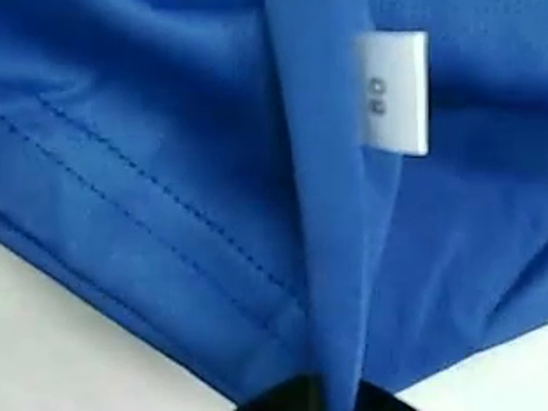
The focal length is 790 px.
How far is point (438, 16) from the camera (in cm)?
14.0
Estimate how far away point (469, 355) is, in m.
0.169
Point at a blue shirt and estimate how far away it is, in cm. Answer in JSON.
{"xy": [517, 201], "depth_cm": 15.7}
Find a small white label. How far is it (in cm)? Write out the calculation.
Pixel: (394, 92)
Edges: (392, 32), (392, 151)
Span in the image = 151 - 32 = 119 px
True span ≈ 2.0 cm
Depth = focal length × true span / span in the image = 790 × 2.0 / 119 = 13.3 cm
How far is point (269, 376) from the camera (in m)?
0.164
